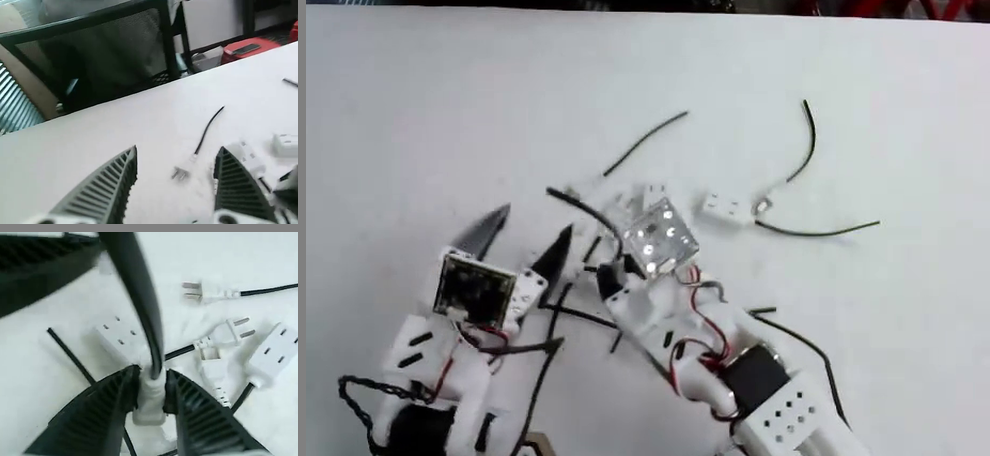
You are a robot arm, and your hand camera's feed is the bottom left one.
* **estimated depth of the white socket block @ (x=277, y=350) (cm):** 22.8
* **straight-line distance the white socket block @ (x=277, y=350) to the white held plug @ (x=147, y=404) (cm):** 14.6
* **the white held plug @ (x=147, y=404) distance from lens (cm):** 12.6
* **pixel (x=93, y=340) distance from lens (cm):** 26.0
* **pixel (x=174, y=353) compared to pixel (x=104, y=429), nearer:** pixel (x=104, y=429)
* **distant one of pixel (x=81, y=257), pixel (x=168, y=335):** pixel (x=168, y=335)
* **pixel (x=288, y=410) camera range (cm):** 22.3
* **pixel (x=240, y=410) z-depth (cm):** 22.5
